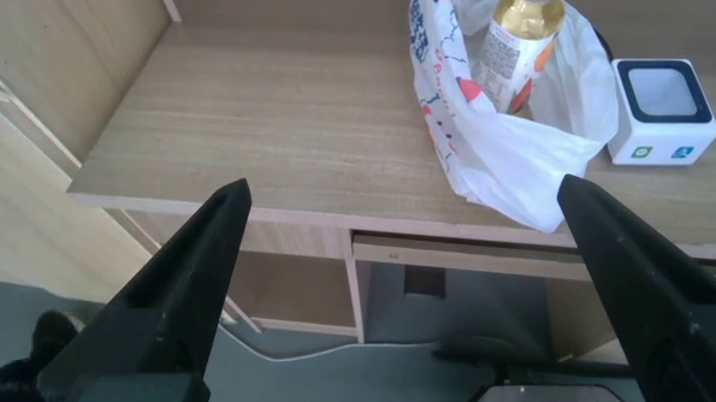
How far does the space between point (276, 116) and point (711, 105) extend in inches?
21.86

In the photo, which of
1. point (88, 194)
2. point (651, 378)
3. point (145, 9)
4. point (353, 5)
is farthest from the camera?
point (353, 5)

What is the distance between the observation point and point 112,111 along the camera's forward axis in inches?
20.47

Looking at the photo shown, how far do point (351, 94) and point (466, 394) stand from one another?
785 mm

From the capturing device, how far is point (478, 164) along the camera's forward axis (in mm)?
372

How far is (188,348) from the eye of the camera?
8.6cm

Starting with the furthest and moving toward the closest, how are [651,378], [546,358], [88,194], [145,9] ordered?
[546,358] > [145,9] > [88,194] > [651,378]

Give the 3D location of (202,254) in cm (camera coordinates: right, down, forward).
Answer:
(-3.7, 1.3, 9.5)

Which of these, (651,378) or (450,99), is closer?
(651,378)

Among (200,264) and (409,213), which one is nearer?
(200,264)

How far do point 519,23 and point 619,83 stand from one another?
0.483 feet

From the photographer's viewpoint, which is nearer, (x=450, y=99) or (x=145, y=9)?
(x=450, y=99)

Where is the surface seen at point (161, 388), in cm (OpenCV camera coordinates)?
(-3.2, 3.0, 6.4)

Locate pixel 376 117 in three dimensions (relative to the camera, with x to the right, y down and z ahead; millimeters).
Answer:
(23, -101, 485)

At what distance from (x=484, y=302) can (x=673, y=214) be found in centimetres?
69.7

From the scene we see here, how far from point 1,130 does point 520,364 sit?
105.9cm

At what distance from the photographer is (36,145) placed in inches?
17.11

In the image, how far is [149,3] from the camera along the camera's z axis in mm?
557

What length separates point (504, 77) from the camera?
0.422 metres

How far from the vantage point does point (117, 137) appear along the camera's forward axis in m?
0.472

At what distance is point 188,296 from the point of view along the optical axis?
87mm

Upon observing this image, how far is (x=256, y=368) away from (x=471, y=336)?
54.7cm

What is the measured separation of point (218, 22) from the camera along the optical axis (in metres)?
0.603
